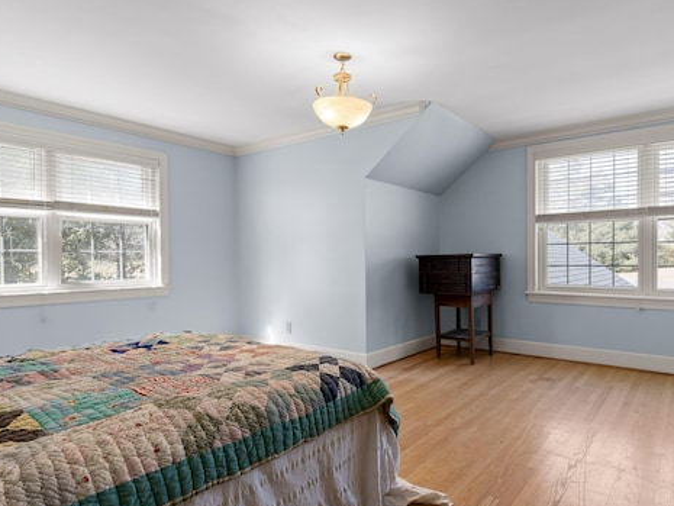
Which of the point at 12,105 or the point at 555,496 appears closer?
the point at 555,496

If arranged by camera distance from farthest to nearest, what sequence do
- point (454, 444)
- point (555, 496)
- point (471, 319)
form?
point (471, 319) > point (454, 444) > point (555, 496)

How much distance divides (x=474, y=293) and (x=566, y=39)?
8.04 ft

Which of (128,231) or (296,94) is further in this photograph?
(128,231)

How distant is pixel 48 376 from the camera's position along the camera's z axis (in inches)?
72.8

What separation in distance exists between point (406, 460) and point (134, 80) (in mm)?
3268

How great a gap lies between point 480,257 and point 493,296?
71cm

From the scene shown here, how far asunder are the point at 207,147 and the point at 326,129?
4.93 feet

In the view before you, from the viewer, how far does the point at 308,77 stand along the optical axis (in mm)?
3337

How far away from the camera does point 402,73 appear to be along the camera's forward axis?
3.22 m

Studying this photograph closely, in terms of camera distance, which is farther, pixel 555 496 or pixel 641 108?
pixel 641 108

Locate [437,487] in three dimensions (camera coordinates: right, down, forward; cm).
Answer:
(50, 115, 213)

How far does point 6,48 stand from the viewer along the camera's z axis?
118 inches

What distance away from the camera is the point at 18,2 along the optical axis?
2457mm

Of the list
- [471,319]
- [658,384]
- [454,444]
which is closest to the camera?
[454,444]

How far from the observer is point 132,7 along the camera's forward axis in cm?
248

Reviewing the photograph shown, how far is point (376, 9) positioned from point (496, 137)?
2.83 metres

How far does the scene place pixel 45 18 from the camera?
261 cm

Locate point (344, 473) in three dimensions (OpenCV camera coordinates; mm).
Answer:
(34, 892, 1784)

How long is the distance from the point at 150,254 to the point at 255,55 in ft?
8.57

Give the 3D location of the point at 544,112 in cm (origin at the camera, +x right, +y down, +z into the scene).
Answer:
(192, -130, 396)

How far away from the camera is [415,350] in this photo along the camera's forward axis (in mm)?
4939

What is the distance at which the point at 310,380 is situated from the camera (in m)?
1.73
